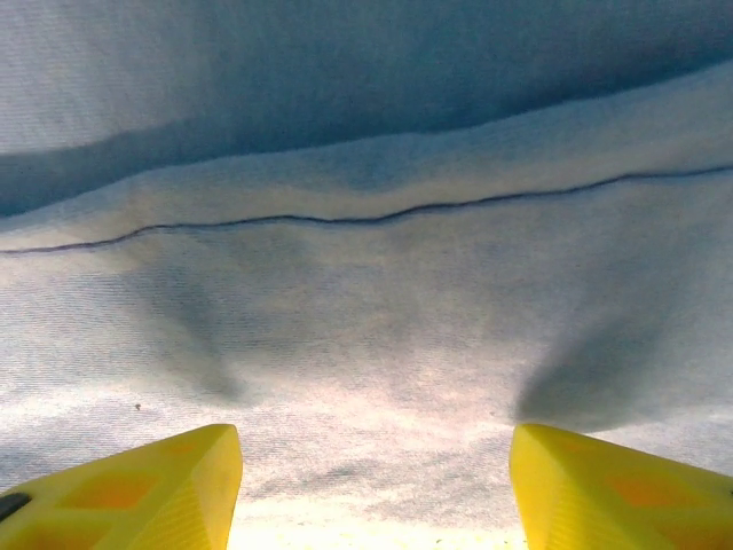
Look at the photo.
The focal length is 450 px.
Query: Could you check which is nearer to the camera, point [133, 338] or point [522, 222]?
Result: point [522, 222]
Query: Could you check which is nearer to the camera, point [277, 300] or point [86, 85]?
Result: point [86, 85]
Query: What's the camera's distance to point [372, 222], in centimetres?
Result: 7.6
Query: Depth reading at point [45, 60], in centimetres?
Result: 6.6
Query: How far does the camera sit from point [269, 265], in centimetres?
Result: 8.4
